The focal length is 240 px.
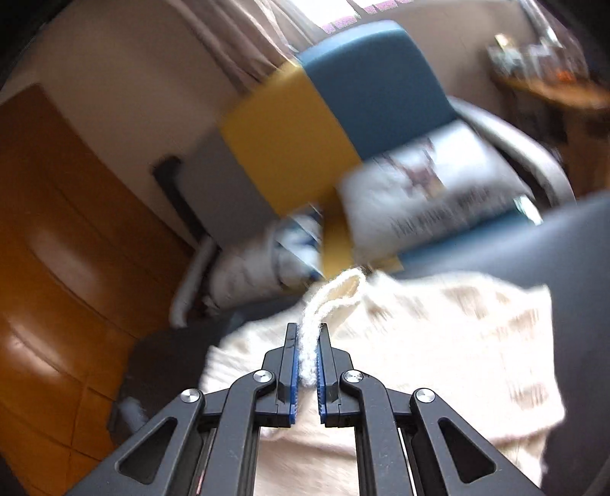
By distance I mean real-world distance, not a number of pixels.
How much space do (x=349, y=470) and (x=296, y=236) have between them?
2.082 ft

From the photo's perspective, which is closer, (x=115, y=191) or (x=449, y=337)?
(x=449, y=337)

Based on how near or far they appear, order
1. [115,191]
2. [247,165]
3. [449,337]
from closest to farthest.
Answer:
[449,337], [247,165], [115,191]

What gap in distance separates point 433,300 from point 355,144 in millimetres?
601

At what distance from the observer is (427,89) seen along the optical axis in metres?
0.494

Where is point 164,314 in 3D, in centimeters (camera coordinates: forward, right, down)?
(122.6, -84.0, 27.2)

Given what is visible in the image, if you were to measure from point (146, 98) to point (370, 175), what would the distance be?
3.782 feet

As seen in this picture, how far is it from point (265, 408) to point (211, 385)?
0.351 metres

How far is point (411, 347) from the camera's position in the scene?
230mm

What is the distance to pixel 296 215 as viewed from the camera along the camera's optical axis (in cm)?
81.1

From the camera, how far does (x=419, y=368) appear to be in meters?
0.207

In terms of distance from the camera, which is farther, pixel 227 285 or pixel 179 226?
pixel 179 226

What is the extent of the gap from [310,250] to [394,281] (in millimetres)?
420

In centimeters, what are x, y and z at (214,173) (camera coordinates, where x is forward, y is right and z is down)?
(84.7, -36.1, -38.2)

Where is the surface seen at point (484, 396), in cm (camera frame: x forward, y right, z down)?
(14.7, 16.8, 11.9)

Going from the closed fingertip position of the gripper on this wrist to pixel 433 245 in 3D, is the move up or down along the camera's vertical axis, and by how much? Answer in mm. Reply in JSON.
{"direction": "up", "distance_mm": 96}

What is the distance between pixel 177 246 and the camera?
1432 mm

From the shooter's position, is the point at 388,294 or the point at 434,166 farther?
the point at 434,166

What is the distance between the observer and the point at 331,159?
0.715m

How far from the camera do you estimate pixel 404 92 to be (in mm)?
522

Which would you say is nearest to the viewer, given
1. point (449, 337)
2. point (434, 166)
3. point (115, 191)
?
point (449, 337)

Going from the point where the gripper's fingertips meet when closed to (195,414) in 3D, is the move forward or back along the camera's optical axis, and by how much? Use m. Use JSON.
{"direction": "back", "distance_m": 0.072}

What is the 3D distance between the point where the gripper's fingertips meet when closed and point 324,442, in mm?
174

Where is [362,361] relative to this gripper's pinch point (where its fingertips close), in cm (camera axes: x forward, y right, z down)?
(12.6, 6.7, 7.1)

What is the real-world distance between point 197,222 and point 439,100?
1.137 metres

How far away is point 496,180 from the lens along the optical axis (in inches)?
15.83

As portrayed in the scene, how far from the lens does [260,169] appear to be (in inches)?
31.03
